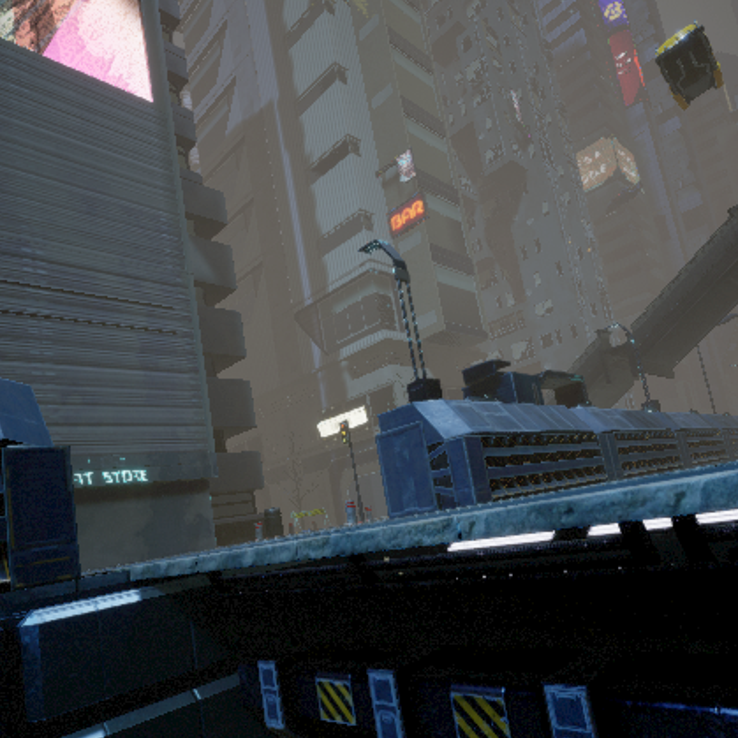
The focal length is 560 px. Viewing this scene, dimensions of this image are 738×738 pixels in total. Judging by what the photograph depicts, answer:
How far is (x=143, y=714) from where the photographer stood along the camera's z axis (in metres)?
4.36

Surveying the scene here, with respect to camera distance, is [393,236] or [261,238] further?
[261,238]

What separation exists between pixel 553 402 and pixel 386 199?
22281 mm

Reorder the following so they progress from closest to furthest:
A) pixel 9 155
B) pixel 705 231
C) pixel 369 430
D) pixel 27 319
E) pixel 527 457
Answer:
1. pixel 527 457
2. pixel 27 319
3. pixel 9 155
4. pixel 369 430
5. pixel 705 231

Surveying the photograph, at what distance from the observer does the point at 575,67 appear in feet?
273

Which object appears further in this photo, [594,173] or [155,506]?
[594,173]

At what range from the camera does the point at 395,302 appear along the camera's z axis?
138 feet

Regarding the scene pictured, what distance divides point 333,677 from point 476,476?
5.59 metres

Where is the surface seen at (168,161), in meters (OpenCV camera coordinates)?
(-6.80, -6.95, 20.45)

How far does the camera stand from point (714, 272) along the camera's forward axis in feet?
81.3

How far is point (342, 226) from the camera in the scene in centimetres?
4357

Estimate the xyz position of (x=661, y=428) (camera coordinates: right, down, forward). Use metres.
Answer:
(8.95, 1.88, 16.80)

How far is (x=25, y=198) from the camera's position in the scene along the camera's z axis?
16598mm

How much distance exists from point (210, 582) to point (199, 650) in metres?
0.59

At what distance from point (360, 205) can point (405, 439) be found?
34322mm

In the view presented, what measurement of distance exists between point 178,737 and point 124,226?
666 inches

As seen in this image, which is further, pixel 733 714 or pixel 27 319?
pixel 27 319

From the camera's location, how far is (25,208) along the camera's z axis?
16.5 meters

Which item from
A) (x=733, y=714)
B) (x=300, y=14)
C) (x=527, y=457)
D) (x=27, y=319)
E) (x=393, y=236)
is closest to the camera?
(x=733, y=714)

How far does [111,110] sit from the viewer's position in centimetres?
1953

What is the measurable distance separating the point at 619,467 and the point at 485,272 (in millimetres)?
48609

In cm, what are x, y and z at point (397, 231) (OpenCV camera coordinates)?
(220, -990, 4313)

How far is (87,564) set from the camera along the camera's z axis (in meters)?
14.6
